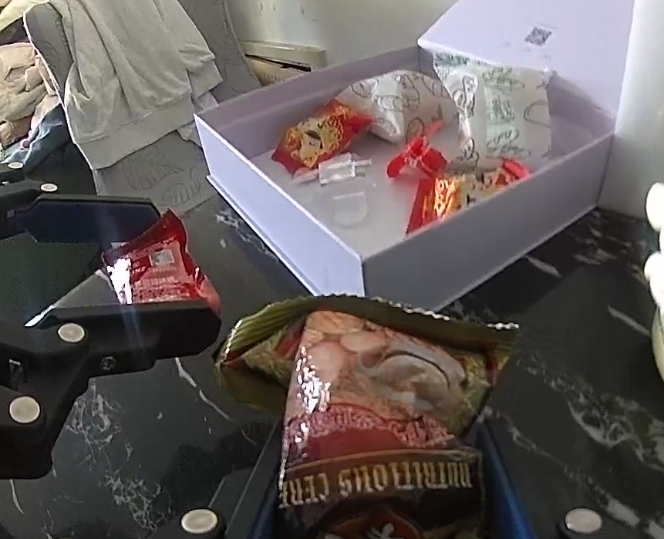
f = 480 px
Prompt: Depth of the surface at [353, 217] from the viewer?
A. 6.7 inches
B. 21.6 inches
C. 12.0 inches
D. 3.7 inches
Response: C.

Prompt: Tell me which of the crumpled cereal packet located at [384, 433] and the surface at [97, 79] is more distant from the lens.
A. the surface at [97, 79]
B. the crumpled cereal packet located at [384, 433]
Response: A.

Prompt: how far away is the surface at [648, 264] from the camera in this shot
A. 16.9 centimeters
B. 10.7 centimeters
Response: A.

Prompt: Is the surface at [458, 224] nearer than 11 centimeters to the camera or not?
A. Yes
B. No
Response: B.

